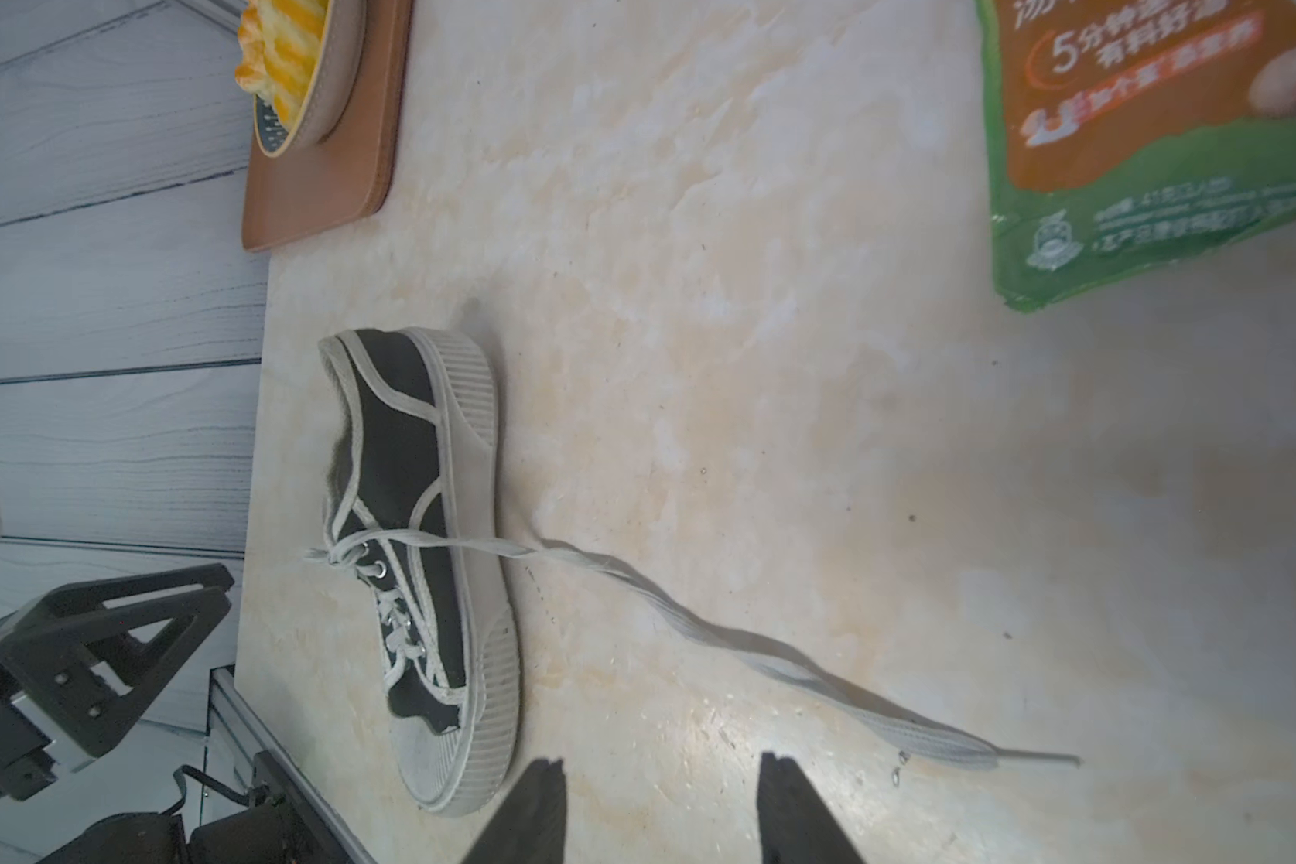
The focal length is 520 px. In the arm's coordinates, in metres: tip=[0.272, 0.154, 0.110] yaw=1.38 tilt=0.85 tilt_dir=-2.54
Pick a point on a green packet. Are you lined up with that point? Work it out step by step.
Green packet: at (1185, 180)
Where the gripper would land, going straight down: (855, 658)
Offset right in the image ≈ 0.084 m
Offset up in the image ≈ 0.115 m
Image right, in the arm's axes = (cos(yaw), sin(yaw)) = (cos(1.38), sin(1.38)) = (0.190, 0.982)
Image up, in the arm's axes = (-sin(yaw), cos(yaw)) = (-0.982, 0.190)
Move = offset right × image right + offset up × image up = 0.084 × (0.190, 0.982) + 0.115 × (-0.982, 0.190) = (-0.097, 0.104) m
Goal = tip + move = (0.272, 0.154) + (-0.097, 0.104) = (0.175, 0.258) m
Length of the move = √((-0.097)² + 0.104²) = 0.142 m
Lined up (within 0.02 m)? 0.142 ≥ 0.02, so no
